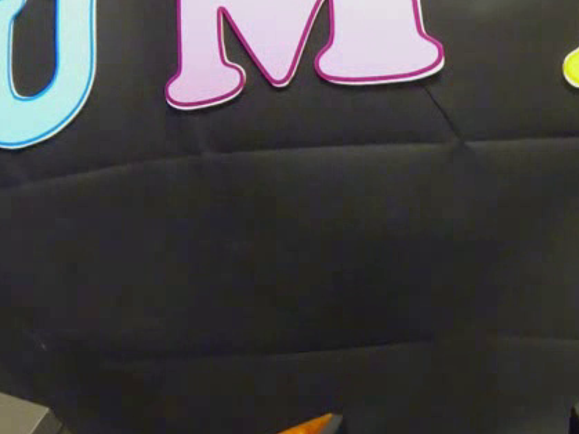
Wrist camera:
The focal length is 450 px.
The estimated depth of point [393, 80] from the camera is 482 mm.
The estimated depth of point [126, 120] from the camera is 569 mm.
The estimated depth of point [101, 176] from the camera is 605 mm.
The estimated depth of point [306, 40] from the camera is 488 mm.
The estimated depth of point [376, 165] from the camera is 521 mm.
The estimated depth of point [183, 398] from the camera is 731 mm.
